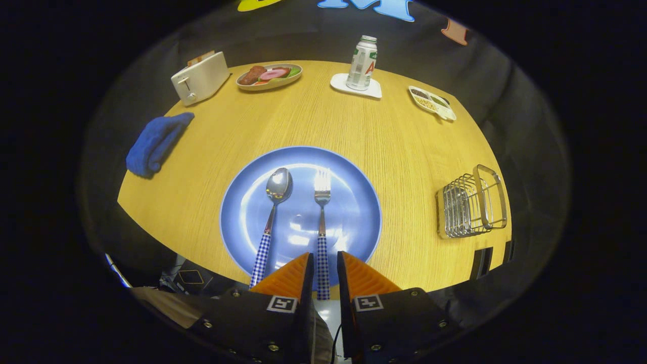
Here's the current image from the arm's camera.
[INFO] the divided snack dish seen at (431, 102) or the round blue plate seen at (354, 202) farther away: The divided snack dish.
[INFO] the fork seen at (322, 212) depth from viewpoint: 9 inches.
[INFO] the white coaster seen at (340, 83) z distance from camera: 15 inches.
[INFO] the wooden table seen at (303, 116) z-depth: 12 inches.
[INFO] the spoon seen at (275, 202) distance from viewpoint: 9 inches.
[INFO] the spot at (424, 186) distance to camera: 10 inches.
[INFO] viewer distance to the spot at (275, 123): 12 inches.
